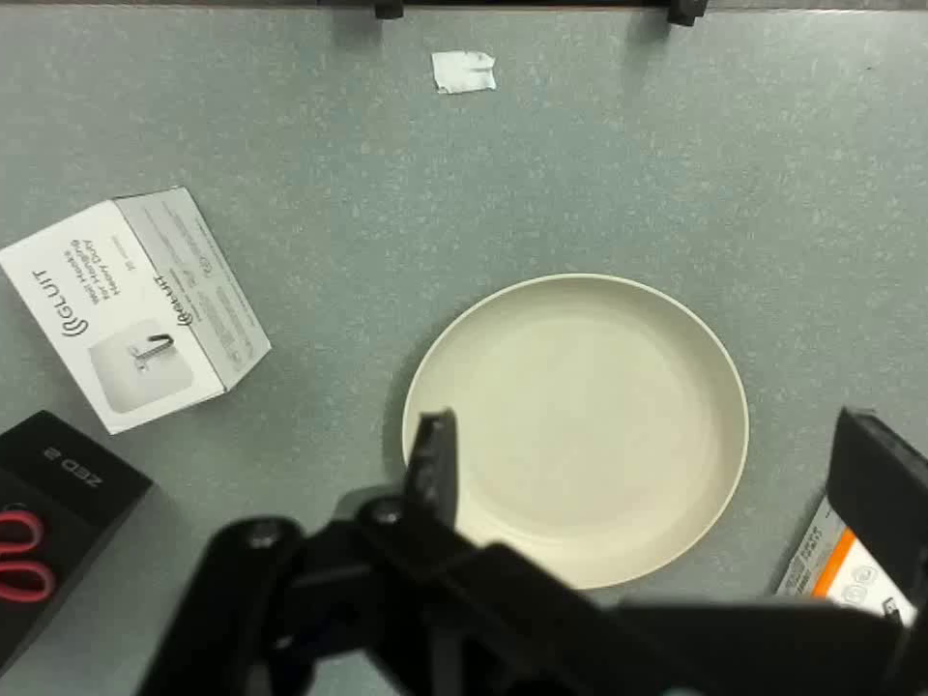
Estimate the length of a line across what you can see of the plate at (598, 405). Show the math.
True span ~ 25.7 cm
Edge pixels: (427, 350), (733, 493)
Apparent span = sqrt((733 - 427)**2 + (493 - 350)**2) = 338 px
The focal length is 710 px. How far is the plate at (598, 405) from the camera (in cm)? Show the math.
Depth = focal length * true span / apparent span = 710 * 25.7 / 338 = 54.0 cm
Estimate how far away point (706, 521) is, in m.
0.548
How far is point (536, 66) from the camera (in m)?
0.474
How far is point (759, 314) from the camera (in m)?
0.524
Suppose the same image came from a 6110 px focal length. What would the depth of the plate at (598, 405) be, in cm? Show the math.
Depth = focal length * true span / apparent span = 6110 * 25.7 / 338 = 464.6 cm
